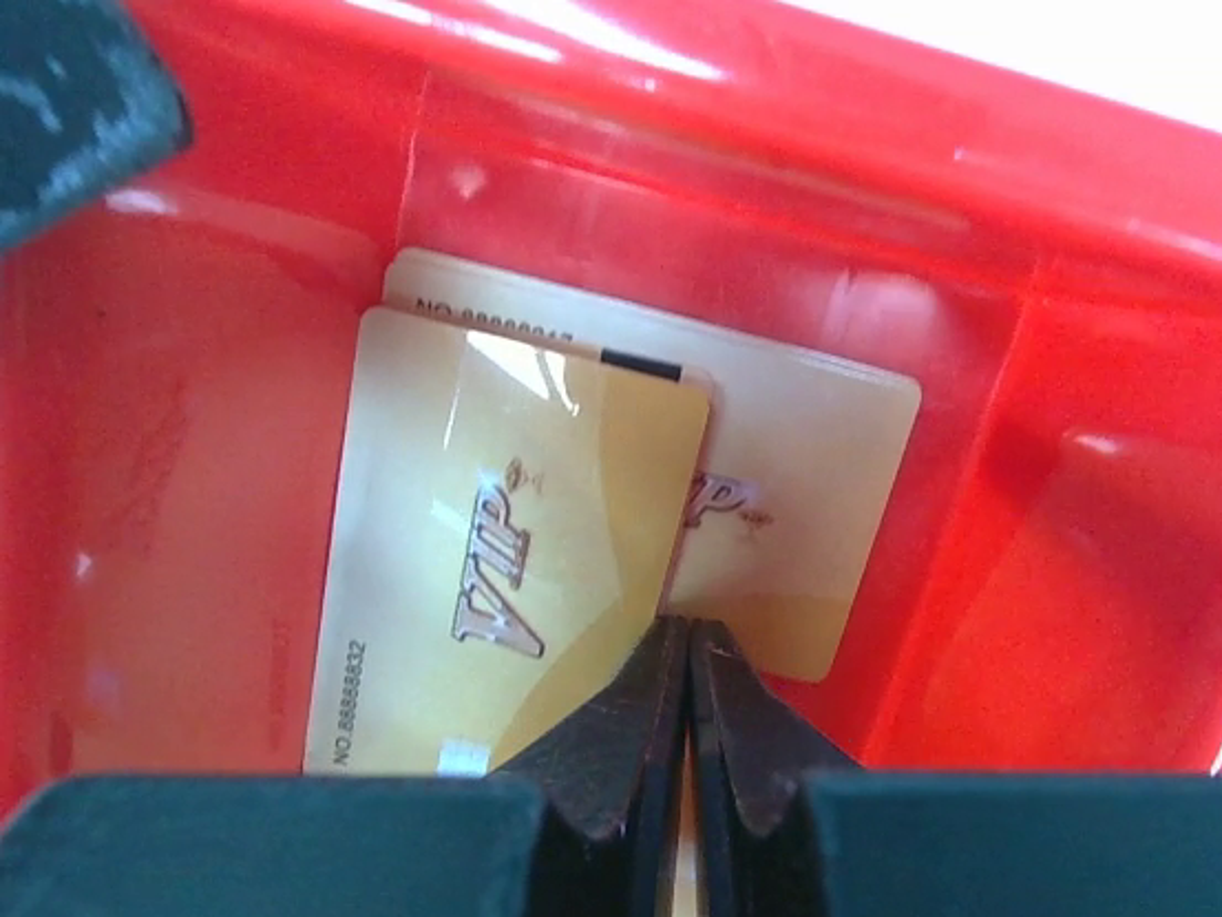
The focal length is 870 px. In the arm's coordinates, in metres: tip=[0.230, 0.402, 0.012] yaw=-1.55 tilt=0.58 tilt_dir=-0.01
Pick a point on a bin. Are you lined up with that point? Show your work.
Bin: pixel (1145, 535)
Spot straight below the gripper: (685, 626)
Gap right in the image ≈ 0.056 m
Gap up in the image ≈ 0.030 m
Image right, in the arm's axes = (cos(yaw), sin(yaw)) = (cos(-1.55), sin(-1.55)) = (0.021, -1.000)
Image up, in the arm's axes = (-sin(yaw), cos(yaw)) = (1.000, 0.021)
Move = gap right × image right + gap up × image up = 0.056 × (0.021, -1.000) + 0.030 × (1.000, 0.021) = (0.031, -0.055) m
Target = tip + move = (0.230, 0.402) + (0.031, -0.055) = (0.261, 0.347) m
Distance to move = √(0.031² + (-0.055)²) = 0.063 m
Lined up (within 0.02 m)? 0.063 ≥ 0.02, so no
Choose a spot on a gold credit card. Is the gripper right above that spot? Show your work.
Gold credit card: pixel (807, 436)
Spot straight below the gripper: (685, 626)
Gap right in the image ≈ 0.020 m
Gap up in the image ≈ 0.035 m
Image right, in the arm's axes = (cos(yaw), sin(yaw)) = (cos(-1.55), sin(-1.55)) = (0.021, -1.000)
Image up, in the arm's axes = (-sin(yaw), cos(yaw)) = (1.000, 0.021)
Move = gap right × image right + gap up × image up = 0.020 × (0.021, -1.000) + 0.035 × (1.000, 0.021) = (0.035, -0.019) m
Target = tip + move = (0.230, 0.402) + (0.035, -0.019) = (0.265, 0.383) m
Distance to move = √(0.035² + (-0.019)²) = 0.040 m
Lined up (within 0.02 m)? 0.040 ≥ 0.02, so no
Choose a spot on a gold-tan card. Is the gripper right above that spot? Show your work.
Gold-tan card: pixel (518, 476)
Spot straight below the gripper: (685, 626)
Gap right in the image ≈ -0.027 m
Gap up in the image ≈ 0.028 m
Image right, in the arm's axes = (cos(yaw), sin(yaw)) = (cos(-1.55), sin(-1.55)) = (0.021, -1.000)
Image up, in the arm's axes = (-sin(yaw), cos(yaw)) = (1.000, 0.021)
Move = gap right × image right + gap up × image up = -0.027 × (0.021, -1.000) + 0.028 × (1.000, 0.021) = (0.027, 0.028) m
Target = tip + move = (0.230, 0.402) + (0.027, 0.028) = (0.257, 0.430) m
Distance to move = √(0.027² + 0.028²) = 0.039 m
Lined up (within 0.02 m)? 0.039 ≥ 0.02, so no
